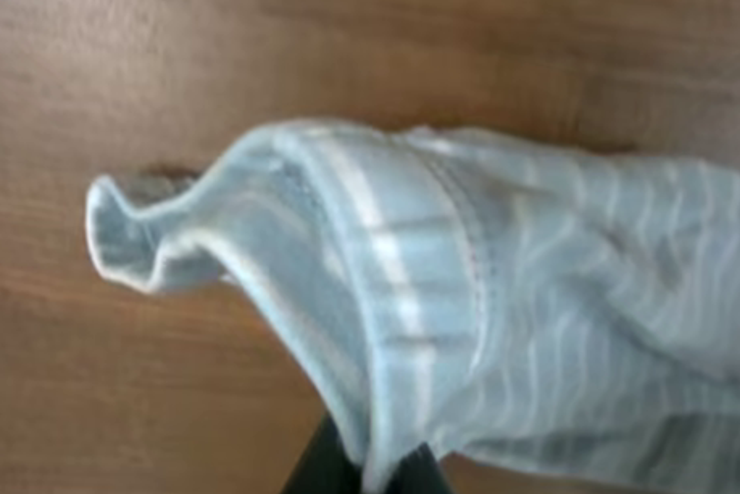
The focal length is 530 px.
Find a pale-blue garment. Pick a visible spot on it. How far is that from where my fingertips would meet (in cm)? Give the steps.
Where the fingertips would meet: at (368, 427), depth ≈ 9.5 cm
Pale-blue garment: at (563, 312), depth ≈ 15.4 cm
Ahead = object depth - fingertip depth = 15.4 - 9.5 = 5.9 cm
Right of the fingertips ≈ 5.7 cm
Down from the fingertips ≈ -1.3 cm
Straight-line distance = sqrt(ahead^2 + right^2 + down^2) = sqrt(5.9^2 + 5.7^2 + (-1.3)^2) = 8.3 cm
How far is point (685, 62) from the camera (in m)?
0.150
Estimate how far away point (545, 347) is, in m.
0.157
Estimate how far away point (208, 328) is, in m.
0.171
